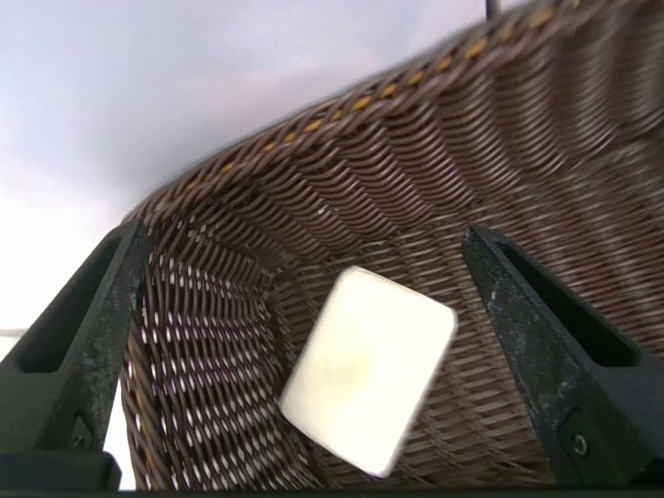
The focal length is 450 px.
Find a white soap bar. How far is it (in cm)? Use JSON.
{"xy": [369, 362], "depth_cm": 20.7}
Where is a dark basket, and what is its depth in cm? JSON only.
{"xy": [529, 133], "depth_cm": 19.7}
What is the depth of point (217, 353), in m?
0.234
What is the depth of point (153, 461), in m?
0.183
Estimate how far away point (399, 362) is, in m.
0.202
